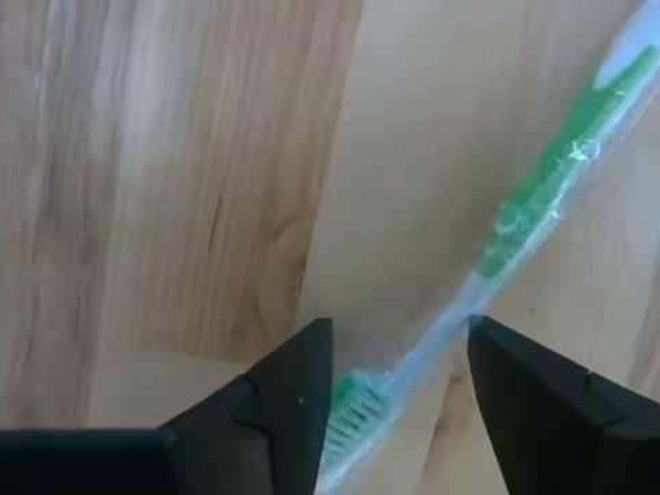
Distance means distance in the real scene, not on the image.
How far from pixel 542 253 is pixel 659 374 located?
5.7 cm

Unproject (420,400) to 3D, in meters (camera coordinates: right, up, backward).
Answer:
(0.024, -0.041, -0.117)

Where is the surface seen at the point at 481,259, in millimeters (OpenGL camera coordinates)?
(38, -3, -109)

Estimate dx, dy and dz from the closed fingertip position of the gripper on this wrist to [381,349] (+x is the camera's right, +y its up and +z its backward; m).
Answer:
(-0.005, -0.006, -0.005)

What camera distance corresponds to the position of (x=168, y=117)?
3.81 inches

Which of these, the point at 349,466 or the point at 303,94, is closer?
the point at 303,94

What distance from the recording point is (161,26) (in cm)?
9.3

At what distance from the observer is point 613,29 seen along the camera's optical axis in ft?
0.33

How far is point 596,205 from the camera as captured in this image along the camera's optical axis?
0.11 m

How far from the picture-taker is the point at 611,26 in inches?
3.91

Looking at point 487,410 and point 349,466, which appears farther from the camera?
point 349,466

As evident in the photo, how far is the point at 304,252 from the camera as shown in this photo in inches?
4.16

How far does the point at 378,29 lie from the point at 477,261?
0.193 ft

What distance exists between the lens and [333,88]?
0.10 meters

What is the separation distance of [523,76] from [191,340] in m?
0.10

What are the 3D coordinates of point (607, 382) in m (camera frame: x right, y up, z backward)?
(0.045, -0.022, -0.068)

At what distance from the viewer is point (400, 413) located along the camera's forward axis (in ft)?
0.39

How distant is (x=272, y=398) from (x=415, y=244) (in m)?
0.06

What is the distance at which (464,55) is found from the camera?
0.10 metres

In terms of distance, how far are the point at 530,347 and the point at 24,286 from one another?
0.11m

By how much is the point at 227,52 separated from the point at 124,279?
5.5 cm

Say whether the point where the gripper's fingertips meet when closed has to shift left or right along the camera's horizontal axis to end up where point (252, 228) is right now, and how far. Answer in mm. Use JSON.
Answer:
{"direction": "left", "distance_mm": 36}

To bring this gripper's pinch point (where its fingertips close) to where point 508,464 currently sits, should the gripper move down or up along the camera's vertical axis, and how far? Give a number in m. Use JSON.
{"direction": "down", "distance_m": 0.022}

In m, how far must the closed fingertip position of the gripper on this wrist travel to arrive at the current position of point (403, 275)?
0.01
